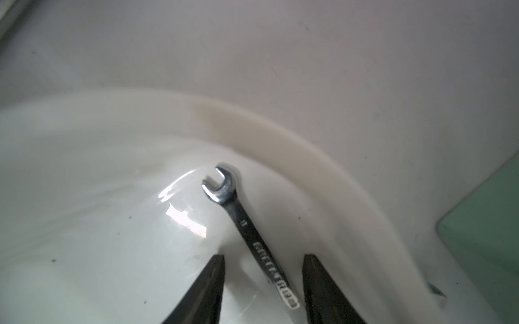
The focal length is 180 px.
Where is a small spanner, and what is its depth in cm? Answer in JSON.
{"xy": [222, 195], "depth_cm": 8.7}
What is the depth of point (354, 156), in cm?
9.0
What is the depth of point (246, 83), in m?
0.084
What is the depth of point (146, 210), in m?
0.089
